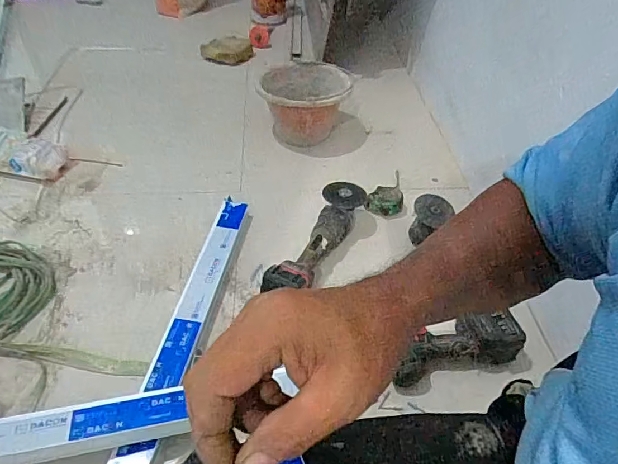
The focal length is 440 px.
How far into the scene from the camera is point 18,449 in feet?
1.940

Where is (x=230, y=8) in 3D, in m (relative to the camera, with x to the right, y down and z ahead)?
(-0.324, -0.923, 1.819)

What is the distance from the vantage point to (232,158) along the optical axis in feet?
3.837

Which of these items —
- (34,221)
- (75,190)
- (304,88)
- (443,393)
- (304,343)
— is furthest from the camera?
(304,88)

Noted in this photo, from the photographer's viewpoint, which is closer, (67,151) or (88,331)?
(88,331)

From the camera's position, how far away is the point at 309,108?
45.14 inches

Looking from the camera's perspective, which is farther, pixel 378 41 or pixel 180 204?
pixel 378 41

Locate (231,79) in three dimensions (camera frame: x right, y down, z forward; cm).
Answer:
(-28.8, -56.8, 163.7)

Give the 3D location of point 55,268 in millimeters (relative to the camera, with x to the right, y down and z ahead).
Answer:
(-529, 75, 919)

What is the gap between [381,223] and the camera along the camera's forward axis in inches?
41.27

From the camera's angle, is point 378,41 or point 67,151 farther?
point 378,41

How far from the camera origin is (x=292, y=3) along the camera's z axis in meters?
1.937

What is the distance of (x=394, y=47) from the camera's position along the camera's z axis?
1565mm

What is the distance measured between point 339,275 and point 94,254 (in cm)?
53.2

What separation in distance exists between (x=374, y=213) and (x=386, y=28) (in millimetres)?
758

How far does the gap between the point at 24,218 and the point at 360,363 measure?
3.382ft

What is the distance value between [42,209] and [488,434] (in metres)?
1.057

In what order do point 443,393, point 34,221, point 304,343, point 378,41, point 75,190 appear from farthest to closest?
point 378,41
point 75,190
point 34,221
point 443,393
point 304,343

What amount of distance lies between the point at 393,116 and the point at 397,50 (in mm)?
468

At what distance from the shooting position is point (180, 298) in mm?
859

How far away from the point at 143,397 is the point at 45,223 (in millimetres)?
554

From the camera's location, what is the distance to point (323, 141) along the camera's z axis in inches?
48.98

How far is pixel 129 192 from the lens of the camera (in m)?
1.101
